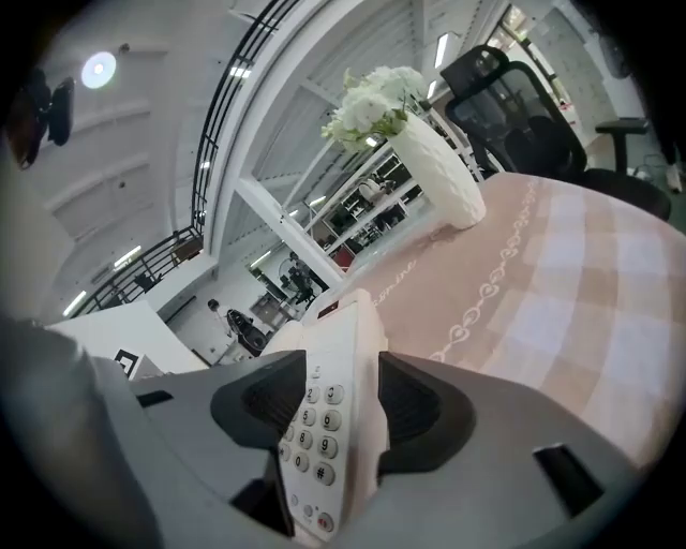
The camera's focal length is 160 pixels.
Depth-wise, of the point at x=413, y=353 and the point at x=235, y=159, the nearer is the point at x=413, y=353.
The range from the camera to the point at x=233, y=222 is 270 cm.
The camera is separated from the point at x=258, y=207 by 195 cm.
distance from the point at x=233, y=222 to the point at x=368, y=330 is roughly 347 cm
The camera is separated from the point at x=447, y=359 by 11 cm.
